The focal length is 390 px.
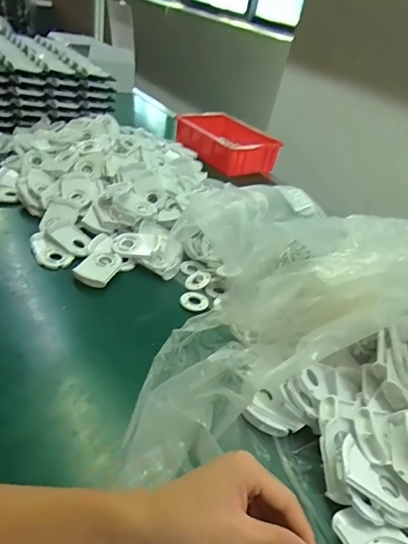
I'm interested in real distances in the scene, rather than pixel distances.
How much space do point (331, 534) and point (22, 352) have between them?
0.406 m

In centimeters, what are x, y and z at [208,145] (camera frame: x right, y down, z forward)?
(1.4, -38.4, 124.6)

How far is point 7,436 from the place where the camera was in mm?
393

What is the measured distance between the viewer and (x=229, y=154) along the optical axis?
1142 millimetres

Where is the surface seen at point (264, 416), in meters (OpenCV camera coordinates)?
(0.072, 0.172, 0.459)

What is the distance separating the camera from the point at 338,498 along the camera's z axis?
39.4 cm

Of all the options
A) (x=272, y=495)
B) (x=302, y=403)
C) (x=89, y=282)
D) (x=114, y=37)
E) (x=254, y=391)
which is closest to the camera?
(x=272, y=495)

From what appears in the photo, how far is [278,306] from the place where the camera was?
0.533 m

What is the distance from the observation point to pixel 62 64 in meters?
1.276

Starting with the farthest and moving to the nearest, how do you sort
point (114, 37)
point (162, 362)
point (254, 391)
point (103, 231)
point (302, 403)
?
point (114, 37), point (103, 231), point (162, 362), point (302, 403), point (254, 391)

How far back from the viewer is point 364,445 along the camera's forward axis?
40.7 centimetres

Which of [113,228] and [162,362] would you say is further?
[113,228]

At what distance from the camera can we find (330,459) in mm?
403

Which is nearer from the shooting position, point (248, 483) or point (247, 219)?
point (248, 483)

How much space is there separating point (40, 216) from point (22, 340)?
325 millimetres

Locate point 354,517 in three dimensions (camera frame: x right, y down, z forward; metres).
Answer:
(0.149, 0.243, 0.377)

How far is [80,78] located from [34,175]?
1.533 ft

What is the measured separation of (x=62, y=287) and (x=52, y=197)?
0.788 ft

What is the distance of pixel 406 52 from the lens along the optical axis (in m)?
1.987

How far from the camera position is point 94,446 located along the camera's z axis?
40.8cm

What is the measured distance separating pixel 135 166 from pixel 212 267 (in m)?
0.296

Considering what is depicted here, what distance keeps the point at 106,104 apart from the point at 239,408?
3.550 ft

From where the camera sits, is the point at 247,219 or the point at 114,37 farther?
the point at 114,37
